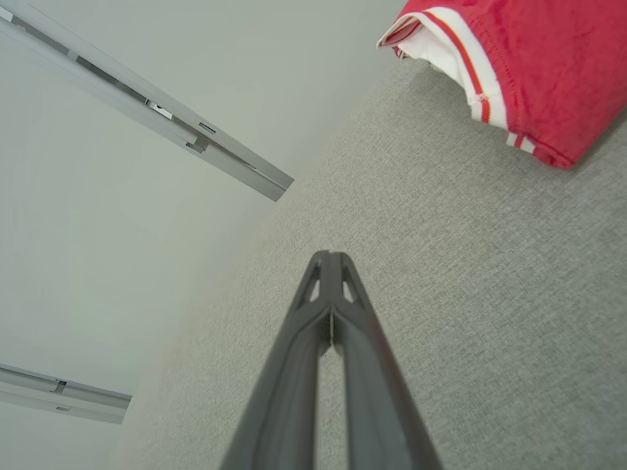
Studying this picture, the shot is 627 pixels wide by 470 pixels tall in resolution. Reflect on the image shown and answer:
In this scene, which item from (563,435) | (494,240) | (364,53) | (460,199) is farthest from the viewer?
(364,53)

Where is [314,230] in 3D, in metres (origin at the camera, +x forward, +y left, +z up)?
(0.303, -0.001, 0.005)

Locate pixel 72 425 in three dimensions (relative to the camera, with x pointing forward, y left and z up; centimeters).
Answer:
(93.1, 70.7, -56.2)

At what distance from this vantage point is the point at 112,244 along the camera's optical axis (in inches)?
29.19

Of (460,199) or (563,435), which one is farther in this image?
(460,199)

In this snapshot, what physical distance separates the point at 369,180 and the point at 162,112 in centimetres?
53.5

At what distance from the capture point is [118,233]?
0.728 meters

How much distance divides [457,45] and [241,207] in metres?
0.687

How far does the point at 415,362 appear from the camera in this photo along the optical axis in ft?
0.541

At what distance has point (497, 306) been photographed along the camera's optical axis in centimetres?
14.5

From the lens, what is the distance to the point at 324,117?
0.713m

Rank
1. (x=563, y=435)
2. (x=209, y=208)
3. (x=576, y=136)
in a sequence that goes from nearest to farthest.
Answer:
(x=563, y=435) → (x=576, y=136) → (x=209, y=208)

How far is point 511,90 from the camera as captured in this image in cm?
14.0

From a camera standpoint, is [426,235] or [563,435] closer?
[563,435]

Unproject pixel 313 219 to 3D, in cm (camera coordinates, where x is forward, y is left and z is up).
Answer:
(31.6, 0.0, 1.5)

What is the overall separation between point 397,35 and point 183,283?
0.842 meters

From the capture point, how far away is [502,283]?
14.7cm

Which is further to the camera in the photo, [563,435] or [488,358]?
[488,358]

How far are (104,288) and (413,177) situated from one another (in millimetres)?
842

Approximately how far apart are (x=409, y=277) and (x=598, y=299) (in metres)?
0.089

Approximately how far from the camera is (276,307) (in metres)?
0.294

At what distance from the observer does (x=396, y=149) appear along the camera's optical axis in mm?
259

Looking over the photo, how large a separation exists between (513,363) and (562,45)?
137 mm
